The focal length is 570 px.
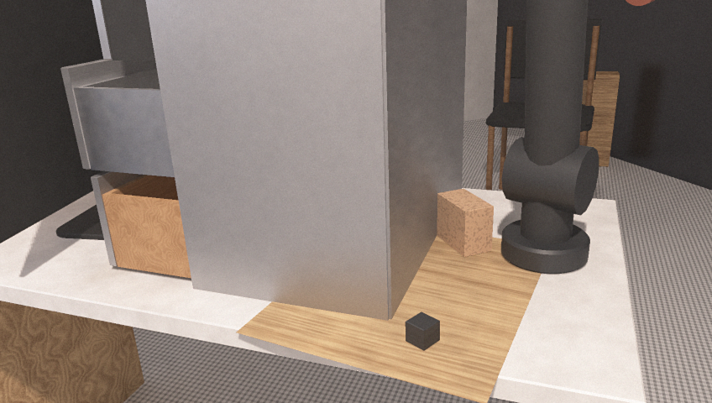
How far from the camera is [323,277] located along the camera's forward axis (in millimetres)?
703

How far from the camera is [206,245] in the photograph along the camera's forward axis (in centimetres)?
74.9

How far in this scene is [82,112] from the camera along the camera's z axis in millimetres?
758

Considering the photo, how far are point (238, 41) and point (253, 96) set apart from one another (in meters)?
0.061

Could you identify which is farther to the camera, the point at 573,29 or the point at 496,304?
the point at 496,304

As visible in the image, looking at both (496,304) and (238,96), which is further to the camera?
(496,304)

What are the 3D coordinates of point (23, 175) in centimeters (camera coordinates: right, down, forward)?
(-45.6, -3.5, 78.8)

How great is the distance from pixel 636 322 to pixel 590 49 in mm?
1350

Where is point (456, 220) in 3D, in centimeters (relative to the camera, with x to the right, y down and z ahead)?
(14.7, 2.8, 84.2)

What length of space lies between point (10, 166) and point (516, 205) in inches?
31.01

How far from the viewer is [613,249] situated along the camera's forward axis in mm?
842

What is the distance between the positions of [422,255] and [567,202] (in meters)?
0.210

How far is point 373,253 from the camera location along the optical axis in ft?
2.184

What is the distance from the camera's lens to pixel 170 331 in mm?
733

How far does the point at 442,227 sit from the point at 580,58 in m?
0.318

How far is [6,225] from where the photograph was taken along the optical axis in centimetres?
76.2

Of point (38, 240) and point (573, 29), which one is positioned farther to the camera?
point (38, 240)

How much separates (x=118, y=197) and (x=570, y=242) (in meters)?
0.624

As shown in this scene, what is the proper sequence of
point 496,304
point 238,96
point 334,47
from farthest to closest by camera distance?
point 496,304, point 238,96, point 334,47

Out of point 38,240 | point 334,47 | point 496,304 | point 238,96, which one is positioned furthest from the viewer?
point 38,240

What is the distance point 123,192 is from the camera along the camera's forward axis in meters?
0.827

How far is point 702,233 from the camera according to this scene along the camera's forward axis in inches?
95.52

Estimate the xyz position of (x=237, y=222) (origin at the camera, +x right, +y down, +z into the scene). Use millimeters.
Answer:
(-148, 26, 718)
